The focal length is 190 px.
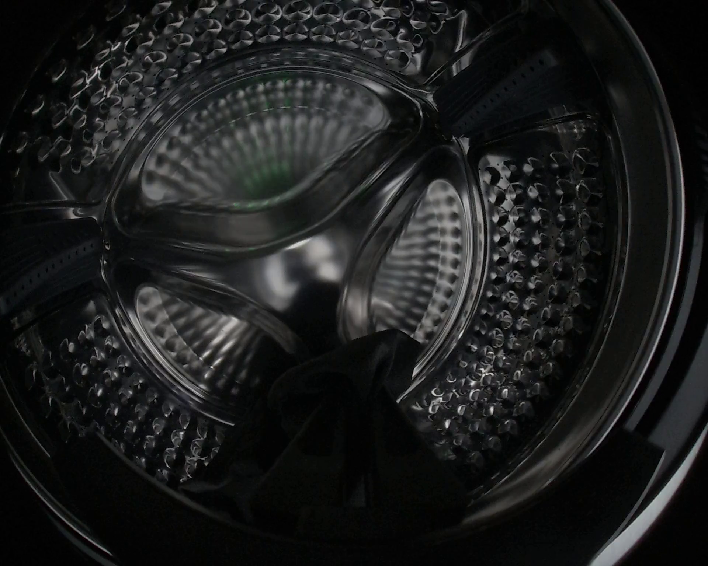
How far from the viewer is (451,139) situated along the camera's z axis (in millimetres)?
195

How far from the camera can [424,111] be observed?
17.8 centimetres
